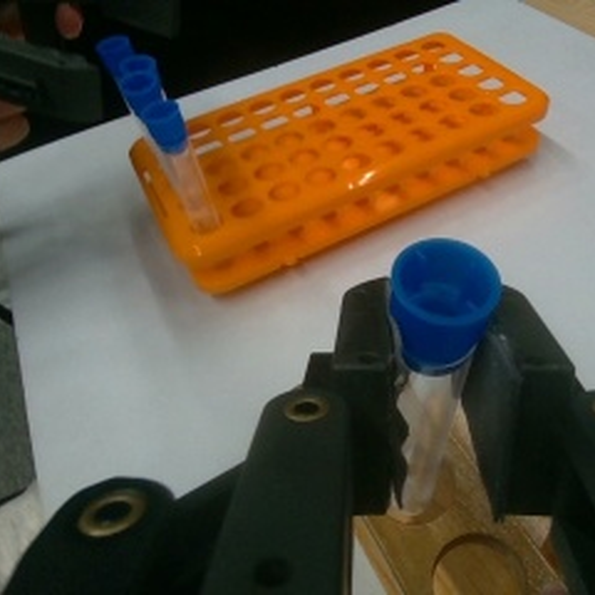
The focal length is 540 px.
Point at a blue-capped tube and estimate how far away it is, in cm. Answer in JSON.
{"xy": [162, 117], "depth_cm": 23.1}
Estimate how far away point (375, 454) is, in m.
0.080
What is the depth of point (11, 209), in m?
0.386
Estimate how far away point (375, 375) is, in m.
0.075
